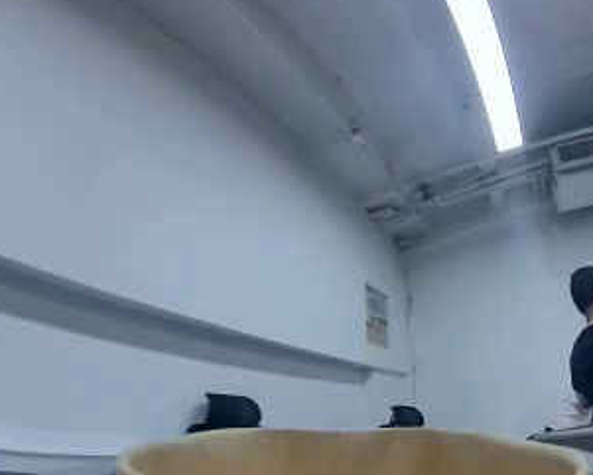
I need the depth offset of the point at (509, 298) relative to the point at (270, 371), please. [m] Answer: 0.72 meters
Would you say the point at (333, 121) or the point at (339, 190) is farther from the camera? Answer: The point at (339, 190)
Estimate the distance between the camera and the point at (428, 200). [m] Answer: 2.46 meters
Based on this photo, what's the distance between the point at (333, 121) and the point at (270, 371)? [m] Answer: 1.87 meters
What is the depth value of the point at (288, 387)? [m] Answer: 1.72 meters
